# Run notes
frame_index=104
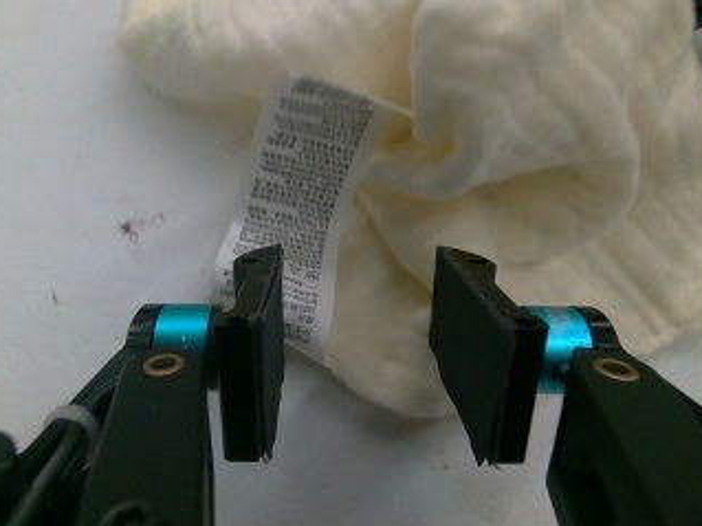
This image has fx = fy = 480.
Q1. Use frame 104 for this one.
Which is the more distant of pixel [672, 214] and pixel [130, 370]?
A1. pixel [672, 214]

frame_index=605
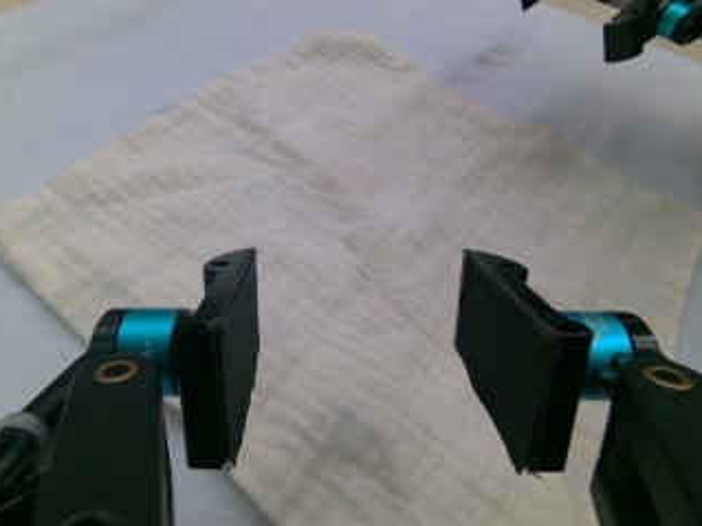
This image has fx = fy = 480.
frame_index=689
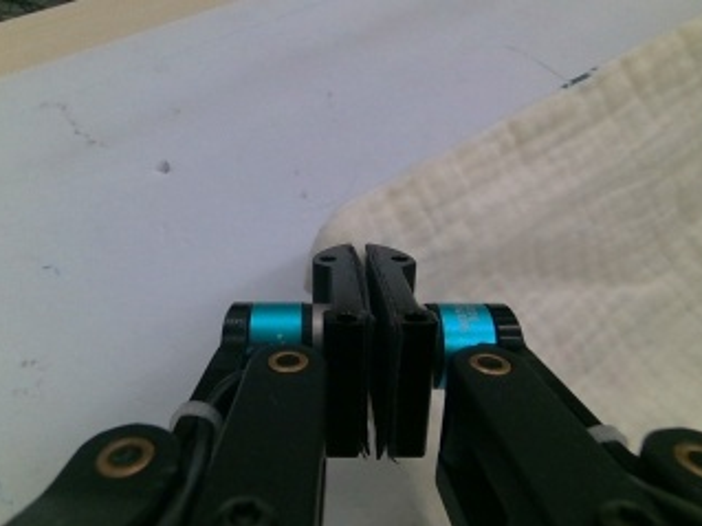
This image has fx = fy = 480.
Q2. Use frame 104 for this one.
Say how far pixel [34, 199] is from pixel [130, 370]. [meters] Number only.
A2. 0.099

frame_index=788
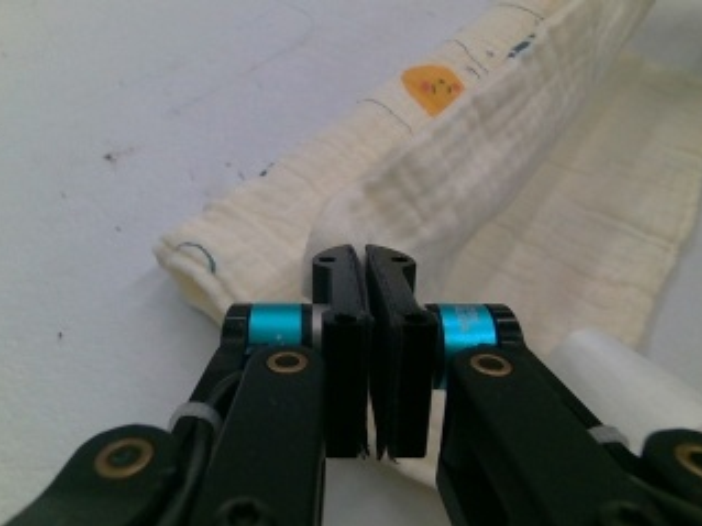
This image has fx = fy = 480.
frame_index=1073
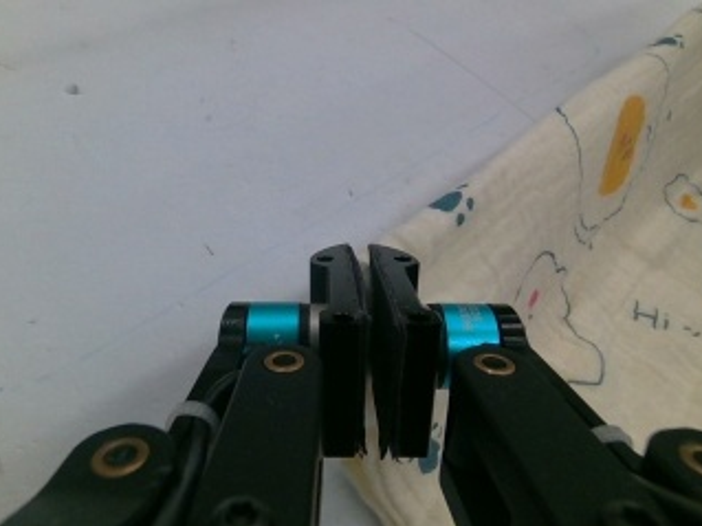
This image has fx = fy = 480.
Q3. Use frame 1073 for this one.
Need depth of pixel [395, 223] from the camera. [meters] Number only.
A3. 0.200

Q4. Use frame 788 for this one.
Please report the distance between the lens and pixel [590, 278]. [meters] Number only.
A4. 0.192

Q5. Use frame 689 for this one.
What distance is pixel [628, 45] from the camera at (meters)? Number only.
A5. 0.273

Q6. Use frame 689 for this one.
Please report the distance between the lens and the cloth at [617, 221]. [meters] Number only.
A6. 0.182

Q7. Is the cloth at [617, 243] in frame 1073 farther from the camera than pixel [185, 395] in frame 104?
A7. Yes

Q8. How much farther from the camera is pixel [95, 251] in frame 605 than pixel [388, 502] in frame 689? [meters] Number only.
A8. 0.076

